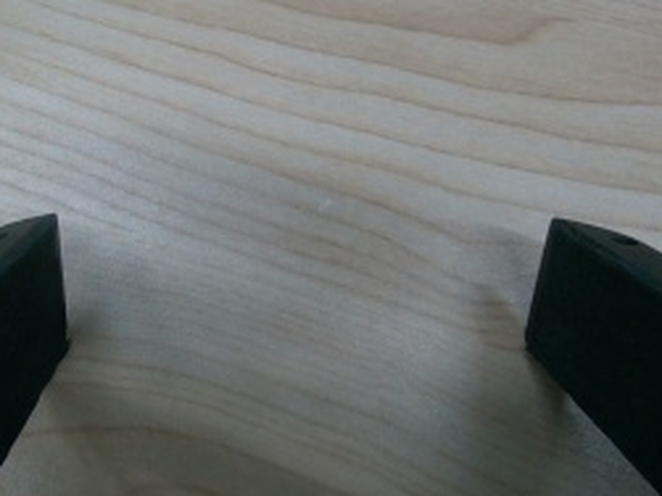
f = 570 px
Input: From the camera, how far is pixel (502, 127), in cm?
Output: 13
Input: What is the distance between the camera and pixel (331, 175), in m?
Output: 0.12
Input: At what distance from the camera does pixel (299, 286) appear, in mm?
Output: 106
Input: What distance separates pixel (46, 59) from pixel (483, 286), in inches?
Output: 4
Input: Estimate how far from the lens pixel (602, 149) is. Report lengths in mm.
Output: 129
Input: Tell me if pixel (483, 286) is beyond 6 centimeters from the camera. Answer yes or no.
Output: Yes.
